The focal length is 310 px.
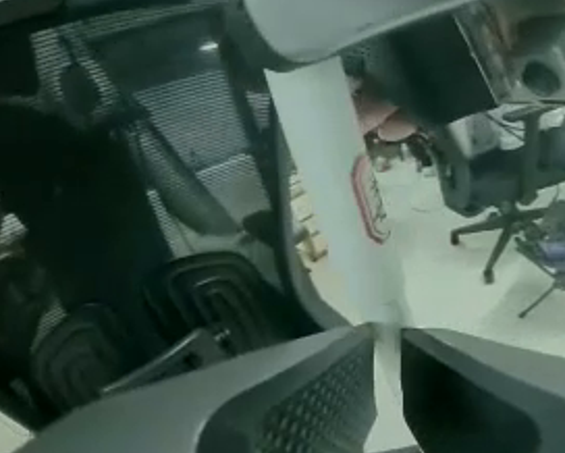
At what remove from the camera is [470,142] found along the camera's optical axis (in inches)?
40.63

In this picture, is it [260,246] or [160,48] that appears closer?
[160,48]

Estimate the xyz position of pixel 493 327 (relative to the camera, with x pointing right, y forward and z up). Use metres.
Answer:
(0.734, 0.974, -0.409)

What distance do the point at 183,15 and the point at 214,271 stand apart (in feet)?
0.900

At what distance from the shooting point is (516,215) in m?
1.204

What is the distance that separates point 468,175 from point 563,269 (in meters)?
0.518

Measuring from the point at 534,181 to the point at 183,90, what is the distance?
1.210m

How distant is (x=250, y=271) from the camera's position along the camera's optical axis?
0.415 metres

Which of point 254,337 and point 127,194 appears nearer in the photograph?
point 127,194

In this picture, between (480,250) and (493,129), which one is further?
(480,250)

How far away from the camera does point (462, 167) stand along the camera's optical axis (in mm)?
1052

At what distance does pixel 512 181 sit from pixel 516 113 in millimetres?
273

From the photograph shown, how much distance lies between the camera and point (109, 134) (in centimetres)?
27.5

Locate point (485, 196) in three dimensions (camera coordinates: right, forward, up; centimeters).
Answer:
(77.6, 104.3, 9.5)

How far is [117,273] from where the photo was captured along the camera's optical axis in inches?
13.03

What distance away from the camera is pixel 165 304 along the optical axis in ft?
1.215

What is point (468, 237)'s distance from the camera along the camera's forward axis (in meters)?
1.504
